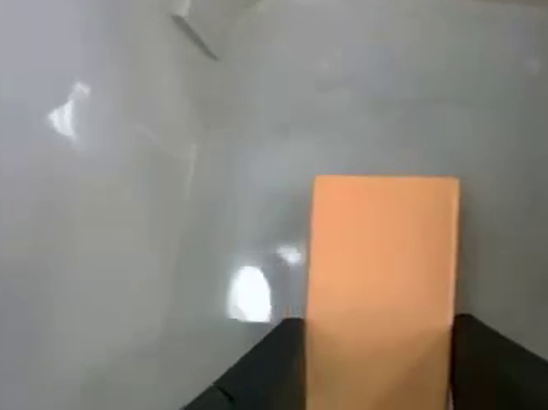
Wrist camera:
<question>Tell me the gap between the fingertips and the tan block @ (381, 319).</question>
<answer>1.2 cm.</answer>
